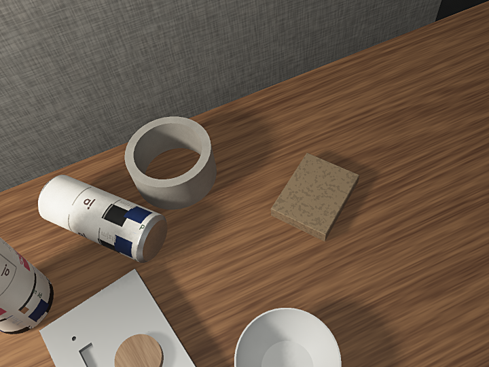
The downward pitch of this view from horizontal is 58°.
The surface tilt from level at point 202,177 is 90°.
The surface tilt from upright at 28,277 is 0°.
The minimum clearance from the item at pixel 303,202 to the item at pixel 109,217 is 4 inches.
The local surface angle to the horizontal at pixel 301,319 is 60°.
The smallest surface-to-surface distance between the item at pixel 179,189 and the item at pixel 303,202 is 3 inches.
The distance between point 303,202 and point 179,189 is 5 inches.
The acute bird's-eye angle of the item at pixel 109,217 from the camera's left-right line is 26°.
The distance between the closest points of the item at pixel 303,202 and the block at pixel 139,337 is 6 inches.
